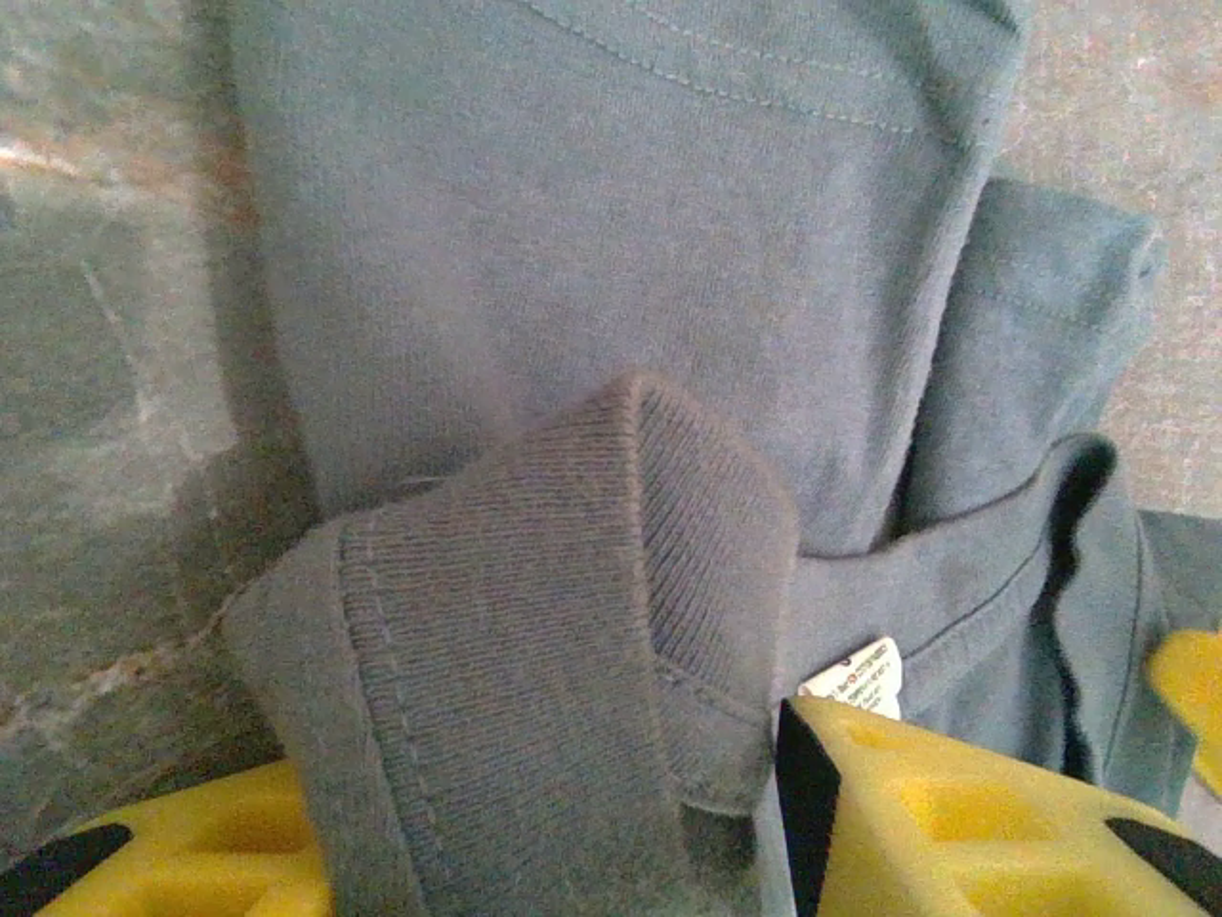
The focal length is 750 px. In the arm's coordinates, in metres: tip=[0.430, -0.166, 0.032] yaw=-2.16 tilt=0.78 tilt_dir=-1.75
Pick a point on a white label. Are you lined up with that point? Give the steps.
White label: pixel (854, 677)
Where the gripper would land if lowered vertically: (611, 738)
Error right in the image ≈ 0.050 m
Error up in the image ≈ -0.007 m (as if seen from straight overhead; perspective puts the point's pixel above the landing spot)
Image right, in the arm's axes = (cos(yaw), sin(yaw)) = (cos(-2.16), sin(-2.16)) = (-0.556, -0.831)
Image up, in the arm's axes = (-sin(yaw), cos(yaw)) = (0.831, -0.556)
Move = error right × image right + error up × image up = 0.050 × (-0.556, -0.831) + (-0.007) × (0.831, -0.556) = (-0.034, -0.038) m
Goal = tip + move = (0.430, -0.166) + (-0.034, -0.038) = (0.396, -0.204) m
Distance to move = √((-0.034)² + (-0.038)²) = 0.051 m
Lined up (within 0.02 m)? 0.051 ≥ 0.02, so no
